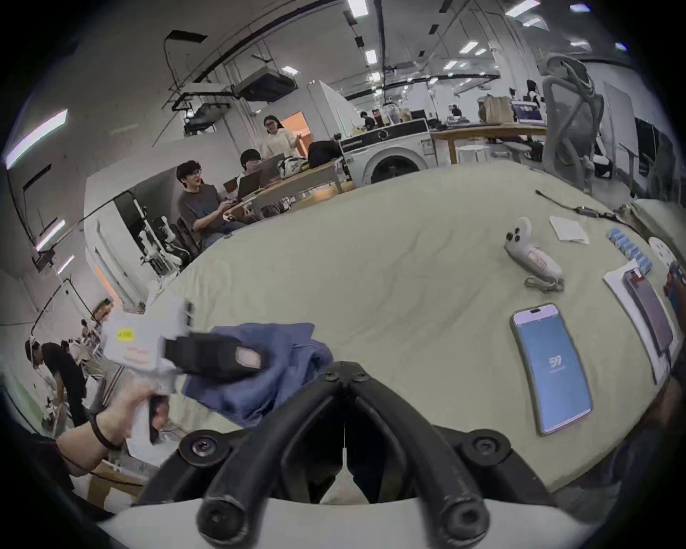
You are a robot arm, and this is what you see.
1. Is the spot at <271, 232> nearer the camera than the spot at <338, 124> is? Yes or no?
yes
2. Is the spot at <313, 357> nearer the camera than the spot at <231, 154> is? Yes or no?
yes
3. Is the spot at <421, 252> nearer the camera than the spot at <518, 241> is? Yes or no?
no
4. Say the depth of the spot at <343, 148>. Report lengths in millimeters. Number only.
1168
